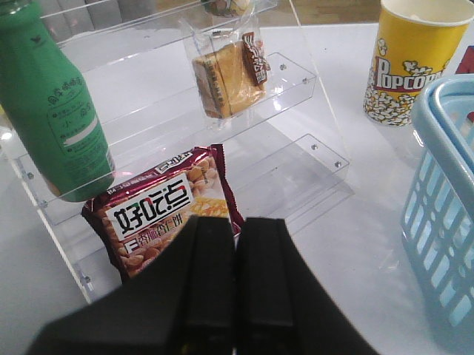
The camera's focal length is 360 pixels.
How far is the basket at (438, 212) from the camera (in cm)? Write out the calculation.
True size ≈ 24.2 cm
Edges: (437, 80), (437, 328)
Size in pixels = 328 - 80 = 248 px
Depth = focal length * true size / size in pixels = 360 * 24.2 / 248 = 35.1 cm
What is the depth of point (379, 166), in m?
0.520
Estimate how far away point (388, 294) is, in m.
0.388
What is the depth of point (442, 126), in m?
0.296
